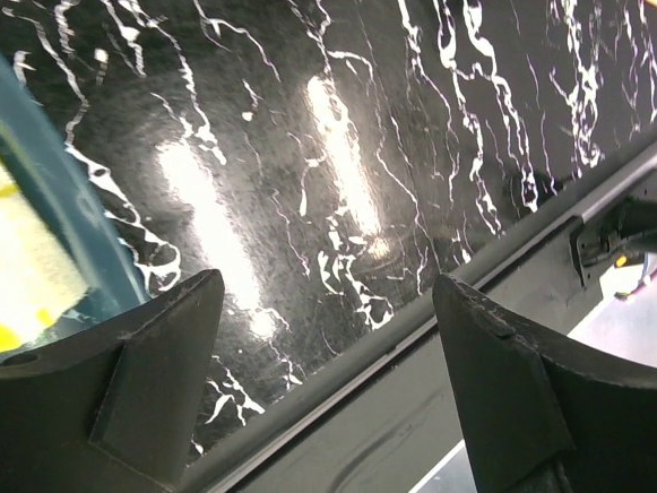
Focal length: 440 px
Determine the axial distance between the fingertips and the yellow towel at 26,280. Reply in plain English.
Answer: 2.7cm in the pointing direction.
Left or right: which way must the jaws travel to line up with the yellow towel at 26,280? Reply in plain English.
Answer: From what I can see, left.
